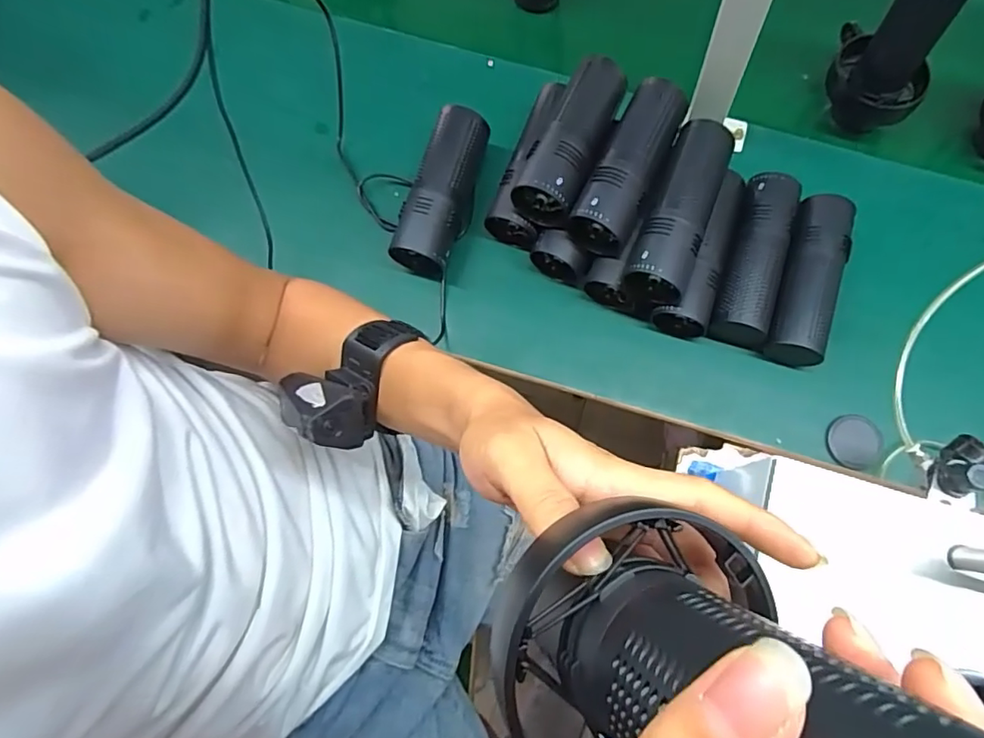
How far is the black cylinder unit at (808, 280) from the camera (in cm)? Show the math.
Edge pixels: (834, 195), (789, 367)
Physical size ≈ 17.6 cm
Size in the image = √((834 - 789)² + (367 - 195)²) = 178 px
Focal length ≈ 550 px
Distance = focal length × physical size / size in the image = 550 × 17.6 / 178 = 54.4 cm
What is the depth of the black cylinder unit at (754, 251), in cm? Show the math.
Edge pixels: (781, 173), (735, 346)
Physical size ≈ 17.7 cm
Size in the image = √((781 - 735)² + (346 - 173)²) = 179 px
Distance = focal length × physical size / size in the image = 550 × 17.7 / 179 = 54.4 cm
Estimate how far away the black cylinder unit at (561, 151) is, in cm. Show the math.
Edge pixels: (610, 60), (531, 221)
Physical size ≈ 16.8 cm
Size in the image = √((610 - 531)² + (221 - 60)²) = 179 px
Distance = focal length × physical size / size in the image = 550 × 16.8 / 179 = 51.6 cm
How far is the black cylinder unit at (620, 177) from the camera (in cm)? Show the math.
Edge pixels: (673, 84), (587, 250)
Physical size ≈ 17.2 cm
Size in the image = √((673 - 587)² + (250 - 84)²) = 187 px
Distance = focal length × physical size / size in the image = 550 × 17.2 / 187 = 50.6 cm
